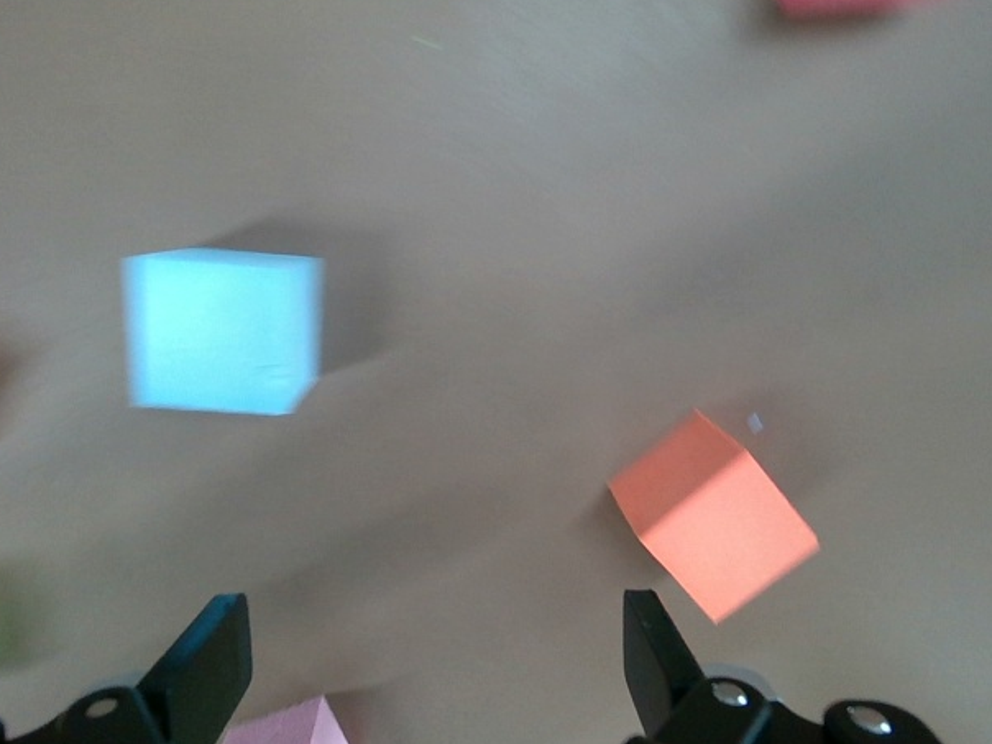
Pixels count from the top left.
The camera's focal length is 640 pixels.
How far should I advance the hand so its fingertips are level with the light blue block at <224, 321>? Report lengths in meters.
0.095 meters
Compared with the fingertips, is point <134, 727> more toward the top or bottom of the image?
Bottom
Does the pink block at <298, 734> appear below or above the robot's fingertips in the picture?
Below
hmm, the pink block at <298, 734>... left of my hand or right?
Left
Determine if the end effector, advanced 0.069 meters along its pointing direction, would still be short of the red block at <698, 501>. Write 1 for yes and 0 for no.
1
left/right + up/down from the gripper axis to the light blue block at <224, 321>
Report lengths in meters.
Left: 0.089 meters, up: 0.069 meters
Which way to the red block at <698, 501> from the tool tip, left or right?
Right
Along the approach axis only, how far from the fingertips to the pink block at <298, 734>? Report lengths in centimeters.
16.7 centimeters
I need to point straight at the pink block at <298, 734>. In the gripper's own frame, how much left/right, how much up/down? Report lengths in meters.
Left: 0.087 meters, down: 0.160 meters
